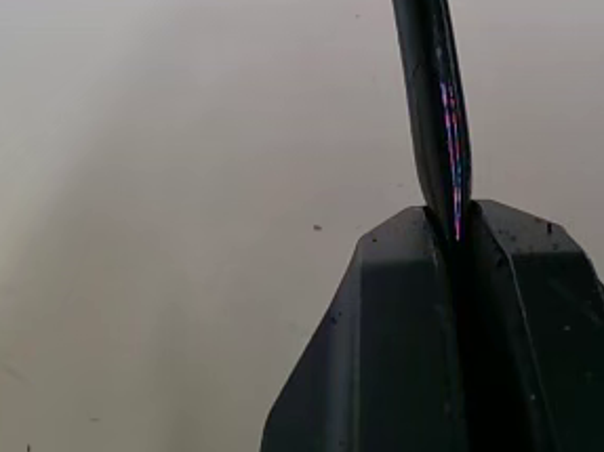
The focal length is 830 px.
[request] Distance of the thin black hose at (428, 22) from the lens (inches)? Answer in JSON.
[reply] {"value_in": 3.9}
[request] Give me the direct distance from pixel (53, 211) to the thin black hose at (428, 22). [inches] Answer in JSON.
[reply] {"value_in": 6.1}
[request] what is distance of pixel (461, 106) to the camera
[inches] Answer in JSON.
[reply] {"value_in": 3.9}
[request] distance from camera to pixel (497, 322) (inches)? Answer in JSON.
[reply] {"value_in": 2.8}
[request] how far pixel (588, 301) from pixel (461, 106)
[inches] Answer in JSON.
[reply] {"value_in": 1.4}
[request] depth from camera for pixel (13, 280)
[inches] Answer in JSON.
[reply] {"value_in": 8.4}
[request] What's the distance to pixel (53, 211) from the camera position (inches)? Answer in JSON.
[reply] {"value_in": 9.0}
